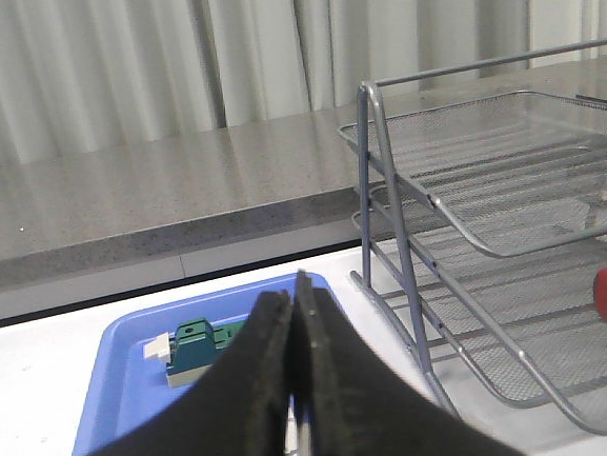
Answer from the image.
Give me the depth of the spot at column 375, row 263. Round it. Write numbers in words. Answer: sixty-nine centimetres
Give me the depth of the spot at column 163, row 36. Round it. Write numbers in words. Answer: one hundred twenty-one centimetres
Give me the depth of the spot at column 40, row 290. Round it. Write numbers in words. Answer: sixty-nine centimetres
Give me the depth of the spot at column 557, row 36. Round it. Write numbers in words. Answer: one hundred thirty-six centimetres
Give me the depth of the spot at column 351, row 396. Round it. Write numbers in words. Answer: seven centimetres
